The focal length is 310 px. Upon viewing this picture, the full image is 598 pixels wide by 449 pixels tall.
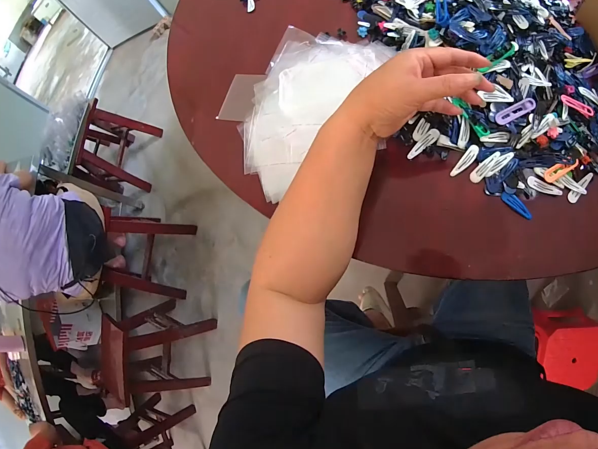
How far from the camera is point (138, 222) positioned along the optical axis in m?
1.336

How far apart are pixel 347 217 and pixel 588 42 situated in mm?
457

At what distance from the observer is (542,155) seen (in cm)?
27.6

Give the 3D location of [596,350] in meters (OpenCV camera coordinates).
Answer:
(0.901, 0.461, 0.601)

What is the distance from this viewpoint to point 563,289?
86.6 centimetres

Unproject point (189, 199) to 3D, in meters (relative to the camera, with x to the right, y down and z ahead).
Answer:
(-0.573, -0.111, 1.535)

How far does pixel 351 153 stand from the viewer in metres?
0.283

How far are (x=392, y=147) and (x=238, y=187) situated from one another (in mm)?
207

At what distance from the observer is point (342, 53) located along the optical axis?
38.1 centimetres

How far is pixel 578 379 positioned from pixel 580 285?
0.420 meters

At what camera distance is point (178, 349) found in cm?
137.1

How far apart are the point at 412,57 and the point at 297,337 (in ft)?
0.950

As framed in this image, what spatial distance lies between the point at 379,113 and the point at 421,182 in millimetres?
121

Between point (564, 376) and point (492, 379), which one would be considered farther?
point (564, 376)

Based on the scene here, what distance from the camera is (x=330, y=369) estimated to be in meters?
0.542

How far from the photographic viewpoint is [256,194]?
0.399 metres

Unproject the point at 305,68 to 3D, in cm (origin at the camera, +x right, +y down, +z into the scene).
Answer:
(-0.2, -21.3, 39.7)

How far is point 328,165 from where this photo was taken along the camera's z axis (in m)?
0.286

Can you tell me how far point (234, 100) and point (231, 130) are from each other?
0.050m
